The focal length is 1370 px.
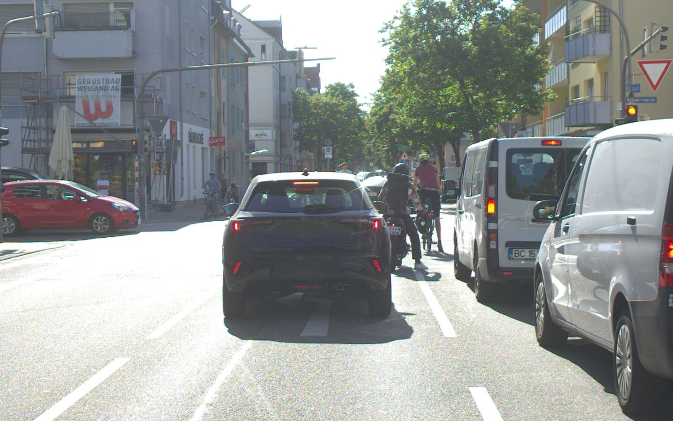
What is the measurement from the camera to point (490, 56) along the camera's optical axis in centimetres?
6144

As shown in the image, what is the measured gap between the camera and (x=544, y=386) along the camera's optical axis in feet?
32.3

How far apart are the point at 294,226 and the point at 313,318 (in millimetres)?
1092

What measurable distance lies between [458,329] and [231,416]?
16.8 feet

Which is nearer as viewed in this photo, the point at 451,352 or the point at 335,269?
the point at 451,352

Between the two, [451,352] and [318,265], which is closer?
[451,352]

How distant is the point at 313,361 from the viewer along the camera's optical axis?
1106 cm

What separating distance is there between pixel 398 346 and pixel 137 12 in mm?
51518

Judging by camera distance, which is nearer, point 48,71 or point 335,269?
point 335,269

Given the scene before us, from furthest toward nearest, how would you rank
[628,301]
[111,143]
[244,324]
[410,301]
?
[111,143] > [410,301] > [244,324] > [628,301]

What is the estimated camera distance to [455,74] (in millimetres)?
67665

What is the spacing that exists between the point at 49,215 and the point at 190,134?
964 inches

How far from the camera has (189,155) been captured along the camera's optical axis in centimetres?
5565

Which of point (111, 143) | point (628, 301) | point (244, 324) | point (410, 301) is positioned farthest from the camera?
point (111, 143)

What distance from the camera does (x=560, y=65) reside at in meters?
66.4

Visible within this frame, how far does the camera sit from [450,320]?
14.2 m

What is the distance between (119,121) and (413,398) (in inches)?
1809

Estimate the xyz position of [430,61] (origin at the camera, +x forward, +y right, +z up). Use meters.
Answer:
(64.14, 4.40, 6.94)

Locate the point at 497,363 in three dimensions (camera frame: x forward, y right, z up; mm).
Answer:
(11084, 1301, -1227)

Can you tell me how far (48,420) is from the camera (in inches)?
337

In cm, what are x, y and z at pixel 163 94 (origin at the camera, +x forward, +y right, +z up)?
(5397, -682, 455)

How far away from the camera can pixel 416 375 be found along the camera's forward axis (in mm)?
10324

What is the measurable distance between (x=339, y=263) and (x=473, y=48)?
49221 millimetres
